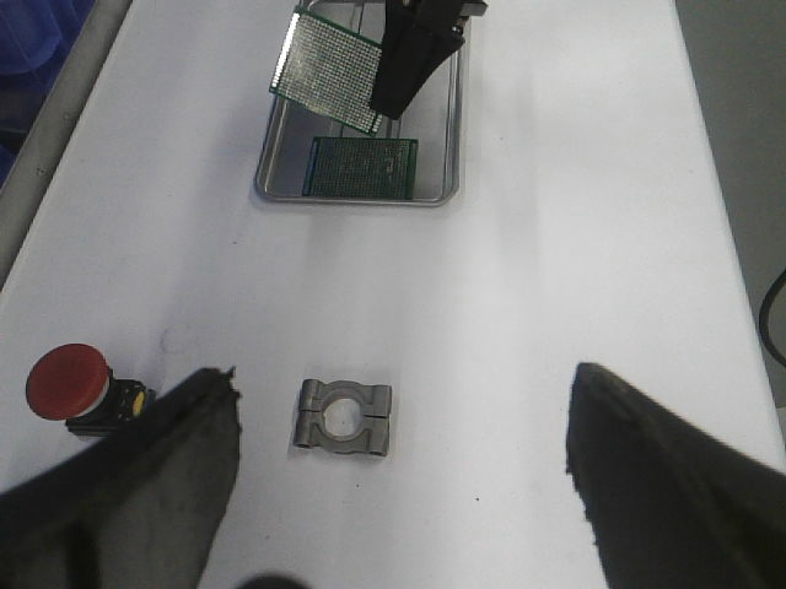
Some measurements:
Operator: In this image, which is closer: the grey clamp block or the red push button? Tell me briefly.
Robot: That's the red push button.
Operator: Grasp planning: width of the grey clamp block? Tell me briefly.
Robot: 2.0 inches wide.
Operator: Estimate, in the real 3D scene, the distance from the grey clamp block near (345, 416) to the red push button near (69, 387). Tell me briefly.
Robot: roughly 5.4 inches
